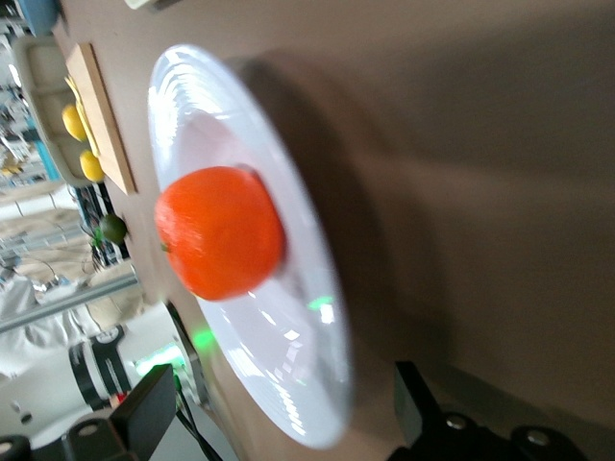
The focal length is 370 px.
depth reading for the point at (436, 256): 12.7 cm.
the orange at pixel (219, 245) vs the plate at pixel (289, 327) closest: The orange.
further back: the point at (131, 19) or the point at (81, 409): The point at (81, 409).
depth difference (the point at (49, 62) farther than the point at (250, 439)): 51.0 cm.
